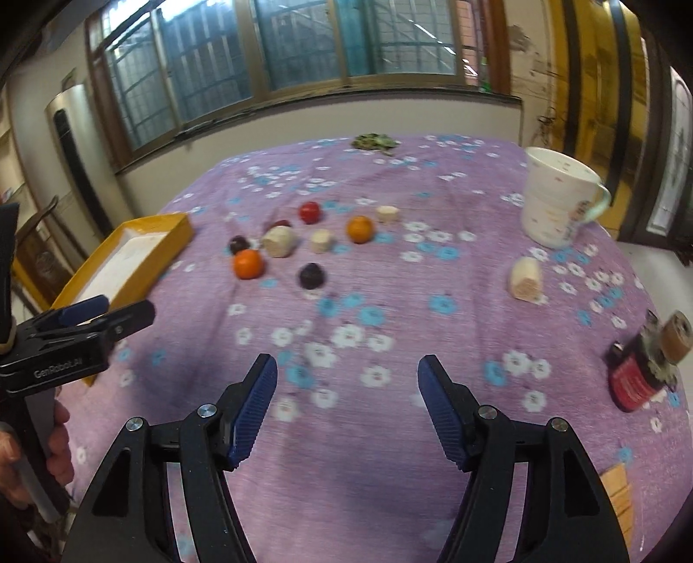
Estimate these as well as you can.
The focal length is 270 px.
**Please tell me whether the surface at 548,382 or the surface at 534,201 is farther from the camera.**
the surface at 534,201

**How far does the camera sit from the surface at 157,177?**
approx. 143.6 centimeters

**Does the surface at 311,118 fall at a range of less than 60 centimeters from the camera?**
no

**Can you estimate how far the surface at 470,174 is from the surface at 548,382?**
approx. 38.7 centimeters

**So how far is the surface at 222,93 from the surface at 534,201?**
approx. 181.6 centimeters

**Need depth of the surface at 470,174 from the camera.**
approx. 41.0 centimeters

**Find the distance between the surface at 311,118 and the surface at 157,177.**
approx. 119.8 centimeters

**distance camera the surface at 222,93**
approx. 122.7 centimeters

